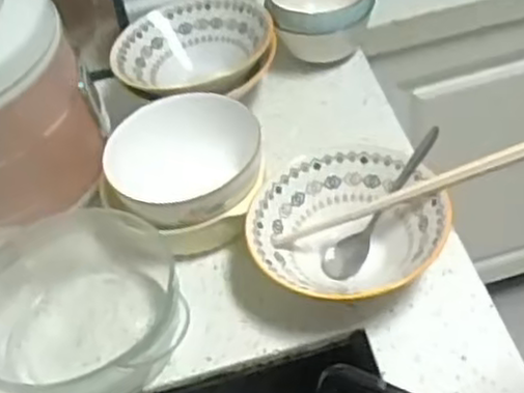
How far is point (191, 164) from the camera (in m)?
0.700
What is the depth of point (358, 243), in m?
0.696
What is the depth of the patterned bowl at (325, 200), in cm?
69.6
